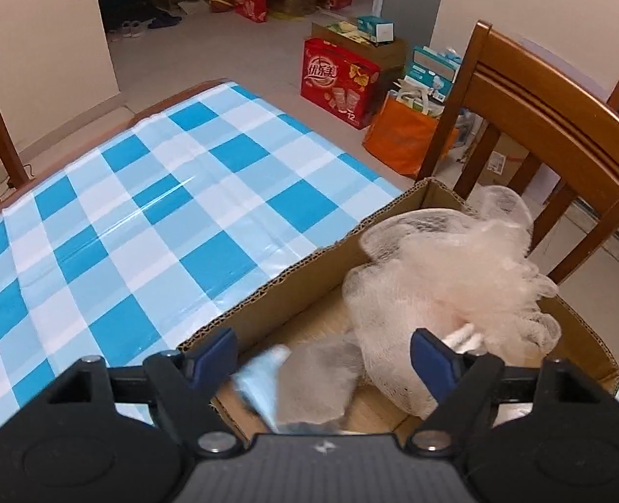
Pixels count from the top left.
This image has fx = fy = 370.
The wooden chair located at (544, 115) lies at roughly 47cm from the camera.
In this photo, of the point at (27, 136) and the point at (66, 377), the more distant one is the point at (27, 136).
The scene depth at the point at (222, 137) is 45cm.
The scene depth at the point at (118, 49) is 226cm.
The image puts the point at (94, 18) at a depth of 132cm.
In camera coordinates, the point at (289, 327) has a depth of 29cm.
